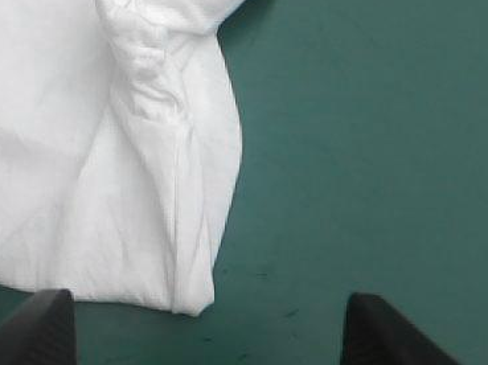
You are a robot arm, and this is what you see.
- Distance of the white T-shirt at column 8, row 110 from the gripper fingertips (cm)?
= 25.4
